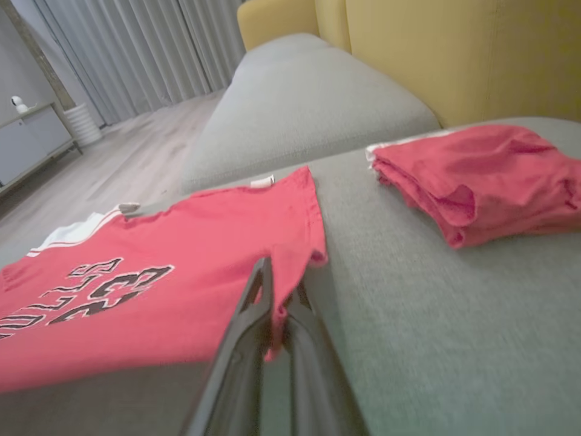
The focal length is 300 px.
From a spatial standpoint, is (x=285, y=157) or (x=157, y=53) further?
(x=157, y=53)

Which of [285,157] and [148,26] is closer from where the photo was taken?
[285,157]

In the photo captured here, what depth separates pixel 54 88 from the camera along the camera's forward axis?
2746 mm

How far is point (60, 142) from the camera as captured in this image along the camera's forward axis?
97.66 inches

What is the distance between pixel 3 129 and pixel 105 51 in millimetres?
1739

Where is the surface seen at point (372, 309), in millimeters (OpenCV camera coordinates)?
(56, 63, 203)

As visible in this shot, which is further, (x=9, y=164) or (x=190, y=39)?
(x=190, y=39)

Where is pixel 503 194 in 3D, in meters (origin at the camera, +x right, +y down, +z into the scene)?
(0.144, -0.015, 0.209)

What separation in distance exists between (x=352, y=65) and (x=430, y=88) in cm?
37.1

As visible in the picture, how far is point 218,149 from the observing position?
25.50 inches

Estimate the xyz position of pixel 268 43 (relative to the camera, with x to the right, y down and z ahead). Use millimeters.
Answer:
(-165, -1279, 2275)

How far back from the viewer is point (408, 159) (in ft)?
0.85

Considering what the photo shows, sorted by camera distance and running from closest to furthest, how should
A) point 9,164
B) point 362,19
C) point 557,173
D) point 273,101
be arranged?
1. point 557,173
2. point 273,101
3. point 362,19
4. point 9,164

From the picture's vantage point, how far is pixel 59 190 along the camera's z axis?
2.00m

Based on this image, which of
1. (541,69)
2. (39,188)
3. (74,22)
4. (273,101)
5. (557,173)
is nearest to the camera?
(557,173)

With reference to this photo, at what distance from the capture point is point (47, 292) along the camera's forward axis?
0.911 feet

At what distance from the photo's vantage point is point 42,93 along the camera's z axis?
274.3 cm

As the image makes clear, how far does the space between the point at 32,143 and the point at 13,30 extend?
132.8 cm

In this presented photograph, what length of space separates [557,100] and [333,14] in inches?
53.19

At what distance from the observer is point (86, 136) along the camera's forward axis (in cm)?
290.5

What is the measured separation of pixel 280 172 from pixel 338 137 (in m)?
0.20

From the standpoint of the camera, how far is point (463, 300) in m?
0.20

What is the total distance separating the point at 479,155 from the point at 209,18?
3.63m
